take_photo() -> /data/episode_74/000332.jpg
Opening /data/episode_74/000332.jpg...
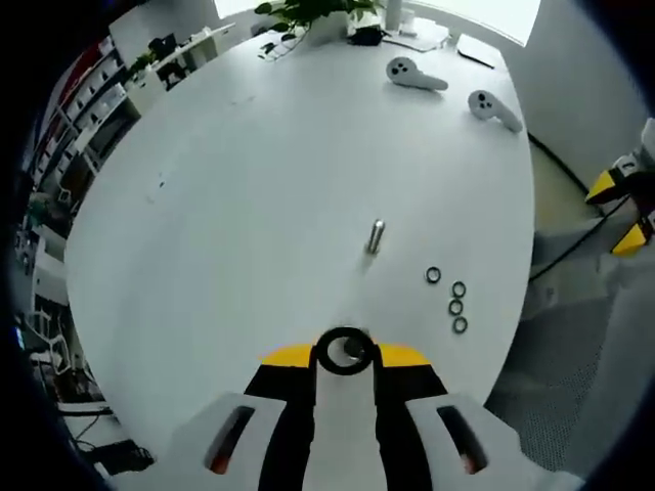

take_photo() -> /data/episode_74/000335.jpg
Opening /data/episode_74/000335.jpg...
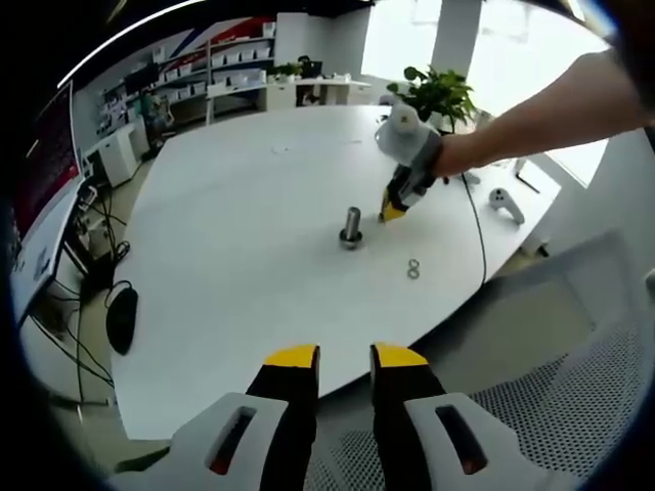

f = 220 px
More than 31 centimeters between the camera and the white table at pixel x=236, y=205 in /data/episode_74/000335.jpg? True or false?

True.

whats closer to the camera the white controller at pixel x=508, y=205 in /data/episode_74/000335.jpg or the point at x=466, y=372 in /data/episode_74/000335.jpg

The point at x=466, y=372 in /data/episode_74/000335.jpg, by the look of it.

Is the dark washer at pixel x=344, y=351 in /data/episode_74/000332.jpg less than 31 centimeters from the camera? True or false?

True.

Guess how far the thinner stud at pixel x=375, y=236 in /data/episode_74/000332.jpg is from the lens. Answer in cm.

Roughly 18.8 centimeters.

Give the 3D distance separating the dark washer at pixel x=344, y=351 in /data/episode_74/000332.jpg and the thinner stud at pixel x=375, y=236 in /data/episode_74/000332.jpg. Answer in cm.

11.3 centimeters

